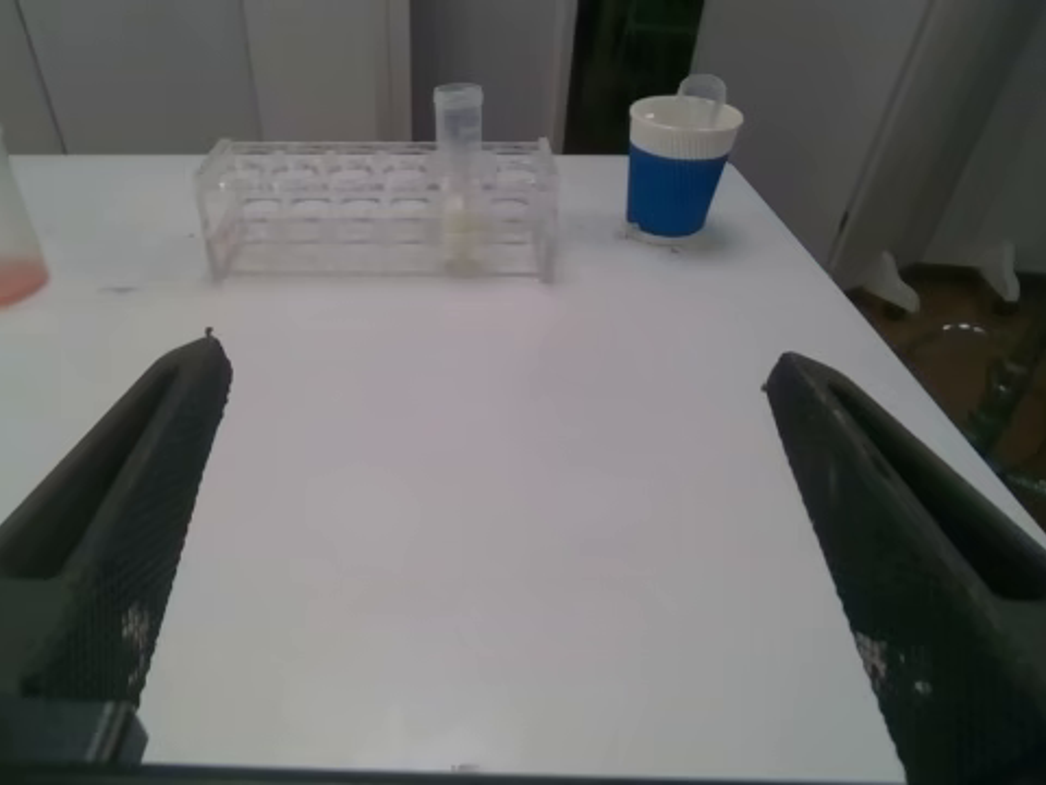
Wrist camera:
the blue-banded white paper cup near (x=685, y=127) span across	6.3cm
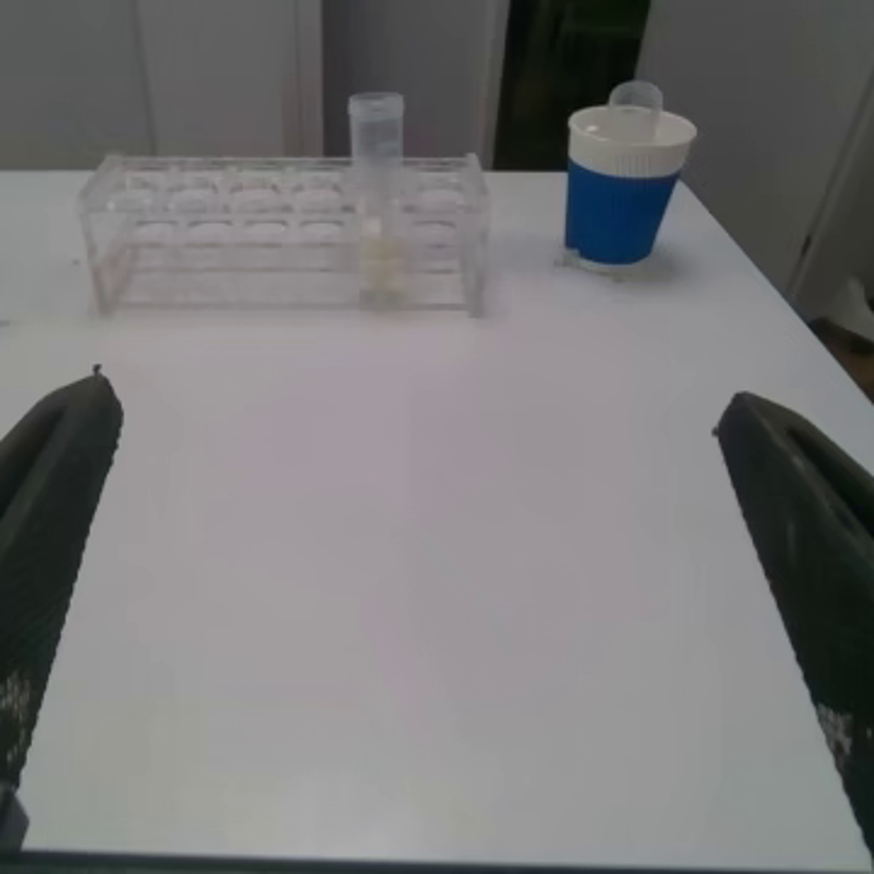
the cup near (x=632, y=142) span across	6.5cm
